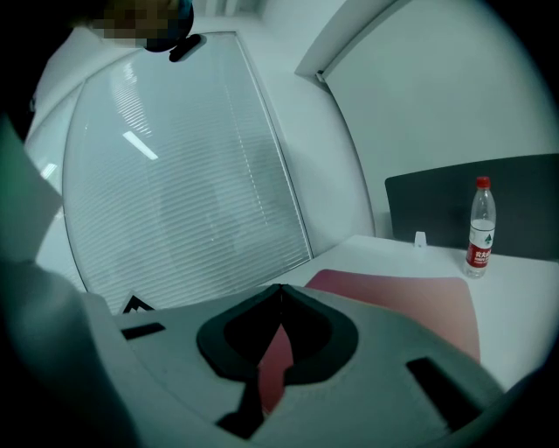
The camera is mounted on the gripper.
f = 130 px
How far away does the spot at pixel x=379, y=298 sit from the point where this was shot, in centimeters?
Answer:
24.1
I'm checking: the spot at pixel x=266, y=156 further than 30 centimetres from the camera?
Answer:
Yes.
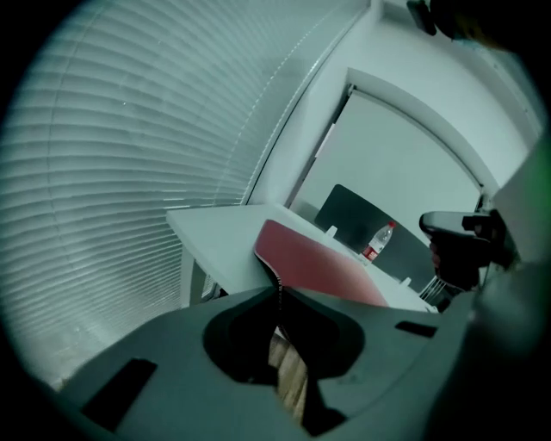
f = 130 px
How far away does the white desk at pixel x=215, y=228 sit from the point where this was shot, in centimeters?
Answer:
26.8
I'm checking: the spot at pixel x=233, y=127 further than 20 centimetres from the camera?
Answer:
Yes.
